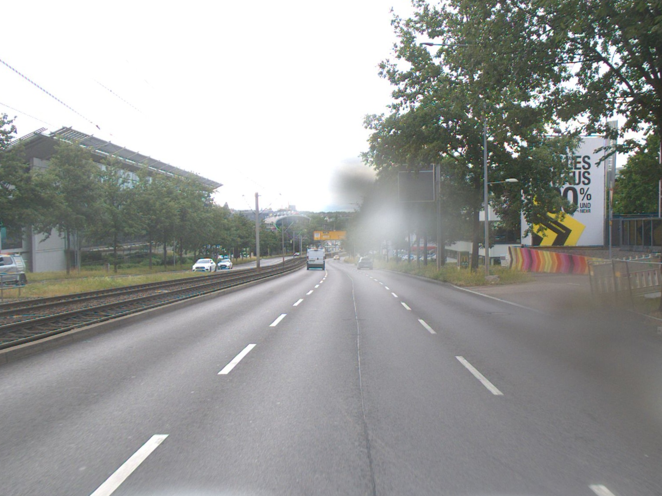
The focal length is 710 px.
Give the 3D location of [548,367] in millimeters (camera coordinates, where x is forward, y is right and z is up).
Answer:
(9666, 2971, -1557)

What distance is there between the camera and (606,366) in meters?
9.78

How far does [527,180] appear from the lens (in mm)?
36028

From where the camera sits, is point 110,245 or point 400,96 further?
point 110,245

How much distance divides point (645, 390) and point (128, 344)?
7909 mm

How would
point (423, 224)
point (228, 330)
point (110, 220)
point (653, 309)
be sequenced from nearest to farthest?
1. point (228, 330)
2. point (653, 309)
3. point (423, 224)
4. point (110, 220)

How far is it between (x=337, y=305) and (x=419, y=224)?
41.5 meters

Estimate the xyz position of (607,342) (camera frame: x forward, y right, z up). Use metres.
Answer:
(12.17, 4.77, -1.56)

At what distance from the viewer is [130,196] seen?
7696 cm

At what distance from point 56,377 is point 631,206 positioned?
181ft

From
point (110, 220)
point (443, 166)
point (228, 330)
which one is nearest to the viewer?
point (228, 330)

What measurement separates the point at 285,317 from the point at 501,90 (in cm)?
712

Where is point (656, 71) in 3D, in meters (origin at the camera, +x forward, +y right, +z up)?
(14.37, 6.64, 3.44)

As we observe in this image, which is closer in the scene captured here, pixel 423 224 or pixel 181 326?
pixel 181 326

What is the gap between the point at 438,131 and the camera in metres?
36.9

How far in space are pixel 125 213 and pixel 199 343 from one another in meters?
66.9

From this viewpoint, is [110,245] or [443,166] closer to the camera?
[443,166]

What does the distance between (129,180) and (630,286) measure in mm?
67305

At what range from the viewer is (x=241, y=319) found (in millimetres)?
16517

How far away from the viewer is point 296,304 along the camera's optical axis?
21.1 meters

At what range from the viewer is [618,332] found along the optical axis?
1312cm

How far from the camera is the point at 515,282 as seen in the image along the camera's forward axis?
3162 centimetres

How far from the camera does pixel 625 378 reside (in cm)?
878
